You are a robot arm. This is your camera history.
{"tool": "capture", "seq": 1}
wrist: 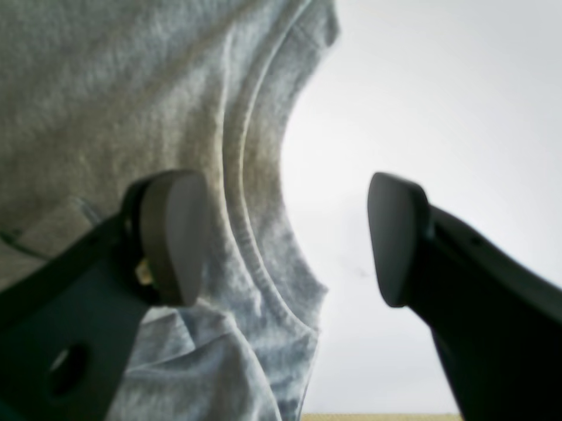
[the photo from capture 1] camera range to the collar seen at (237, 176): 16.8 cm
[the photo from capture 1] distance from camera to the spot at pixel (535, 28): 16.3 cm
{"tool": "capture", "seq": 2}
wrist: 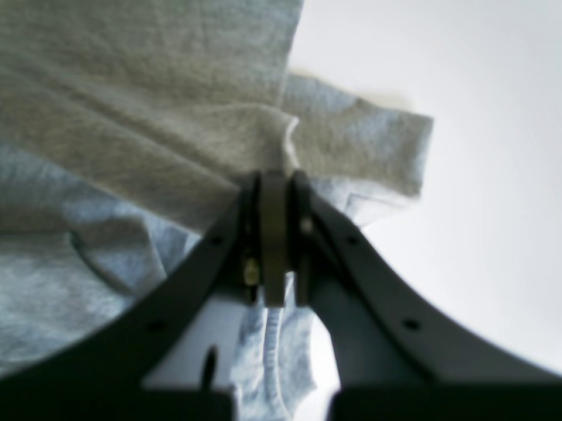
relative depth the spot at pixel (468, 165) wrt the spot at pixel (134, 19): 4.8 cm
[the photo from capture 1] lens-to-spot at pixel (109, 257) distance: 7.3 cm
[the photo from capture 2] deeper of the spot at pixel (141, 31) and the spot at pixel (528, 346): the spot at pixel (528, 346)
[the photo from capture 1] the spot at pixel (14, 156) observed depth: 16.5 cm
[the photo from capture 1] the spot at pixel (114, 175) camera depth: 16.6 cm
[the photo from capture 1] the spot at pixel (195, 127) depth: 16.4 cm
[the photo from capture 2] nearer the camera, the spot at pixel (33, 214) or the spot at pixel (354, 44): the spot at pixel (33, 214)
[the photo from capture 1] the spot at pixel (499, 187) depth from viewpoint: 17.2 cm
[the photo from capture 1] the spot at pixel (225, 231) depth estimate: 17.0 cm
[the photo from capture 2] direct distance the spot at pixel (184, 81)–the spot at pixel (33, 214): 9.8 cm
